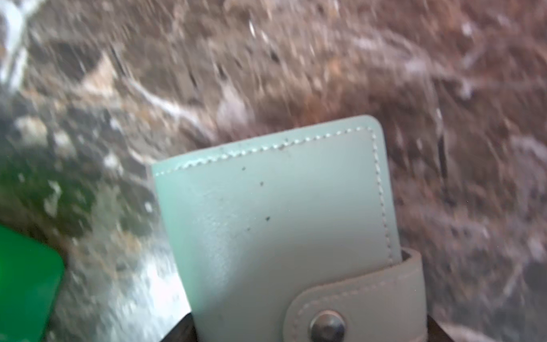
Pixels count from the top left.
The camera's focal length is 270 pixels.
(1) depth check: the point at [109, 296] vs the point at [515, 76], which is farther
Solution: The point at [109, 296]
(2) how far between the snap at [327, 329] and the card holder at [276, 215]
Use cm.
Solution: Approximately 3.4 centimetres
(3) Along the viewing direction, how far away is the table at [506, 47] in cm?
Solution: Approximately 8.8 centimetres
(4) does the camera sit more than 20 centimetres from the snap at [327, 329]
Return a boolean.
Solution: False
(5) Depth ordering question: the card holder at [276, 215] in front of the point at [113, 8] relative to the camera? Return a boolean.
Solution: True
(6) Tell me how far it is between the table at [506, 47] and the strap at [372, 298]. Use cm.
Solution: Approximately 9.5 centimetres
(7) depth of the strap at [372, 298]
Use cm.
Solution: Approximately 7.4 centimetres
